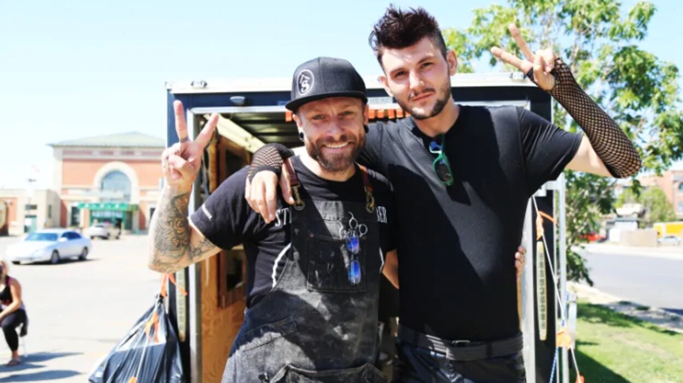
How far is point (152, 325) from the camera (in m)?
3.619
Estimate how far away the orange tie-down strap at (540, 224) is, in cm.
344.7
